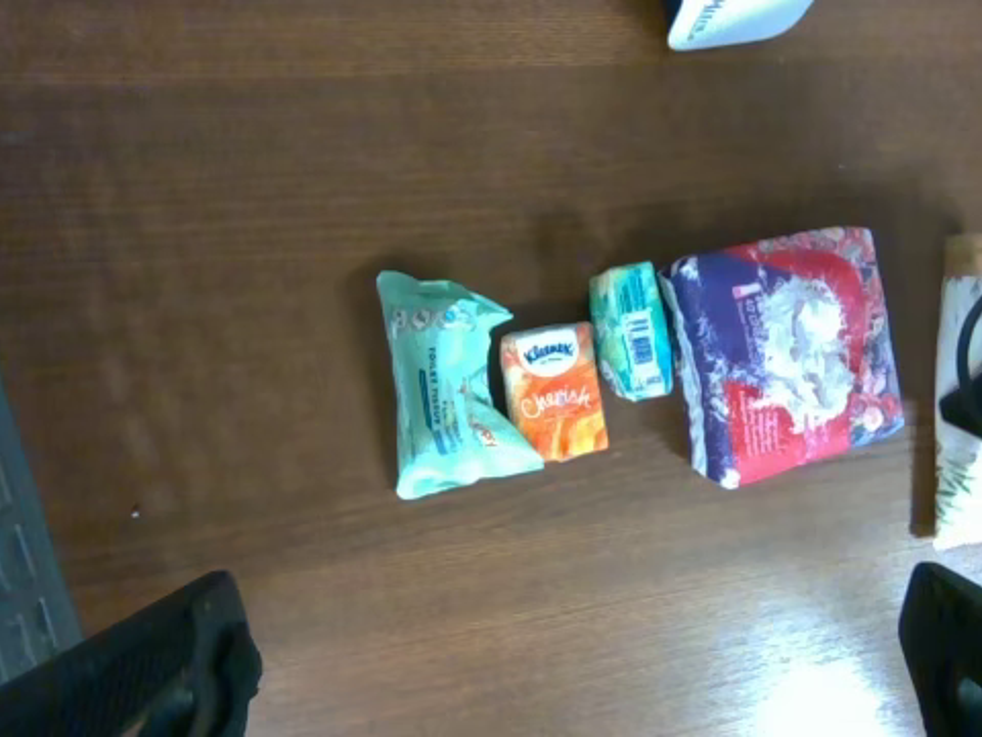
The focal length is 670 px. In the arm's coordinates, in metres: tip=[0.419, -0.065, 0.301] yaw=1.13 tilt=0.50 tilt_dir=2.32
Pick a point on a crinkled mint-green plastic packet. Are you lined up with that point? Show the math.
Crinkled mint-green plastic packet: at (461, 447)
Where the gripper would land: (477, 434)
Offset right in the image ≈ -0.009 m
Offset up in the image ≈ -0.007 m
Image right, in the arm's axes = (cos(yaw), sin(yaw)) = (cos(1.13), sin(1.13)) = (0.427, 0.904)
Image up, in the arm's axes = (-sin(yaw), cos(yaw)) = (-0.904, 0.427)
Move = offset right * image right + offset up * image up = -0.009 * (0.427, 0.904) + (-0.007) * (-0.904, 0.427) = (0.002, -0.011) m
Target = tip + move = (0.419, -0.065) + (0.002, -0.011) = (0.421, -0.076) m
Distance to move = sqrt(0.002^2 + (-0.011)^2) = 0.011 m
Lined up (within 0.02 m)? 0.011 < 0.02, so yes
